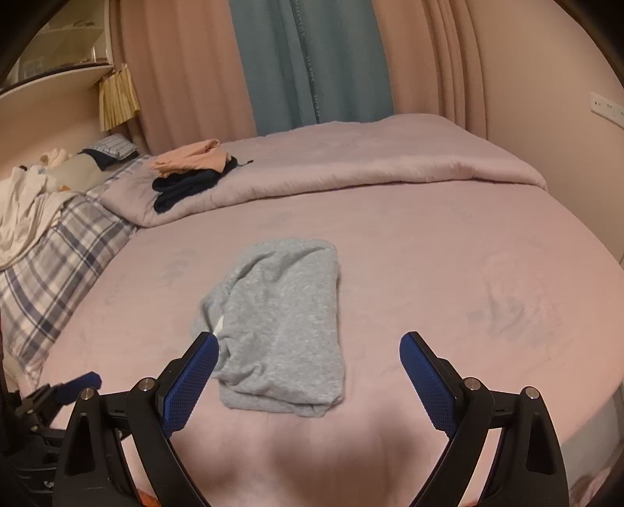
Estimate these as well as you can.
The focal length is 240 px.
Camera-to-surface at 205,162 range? 0.704m
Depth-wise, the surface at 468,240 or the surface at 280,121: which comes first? the surface at 468,240
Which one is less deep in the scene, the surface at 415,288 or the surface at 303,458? the surface at 303,458
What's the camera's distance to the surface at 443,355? 0.262m
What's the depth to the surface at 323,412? 0.235m
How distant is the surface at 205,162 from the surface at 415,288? 0.740m
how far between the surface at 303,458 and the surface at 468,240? 0.474m
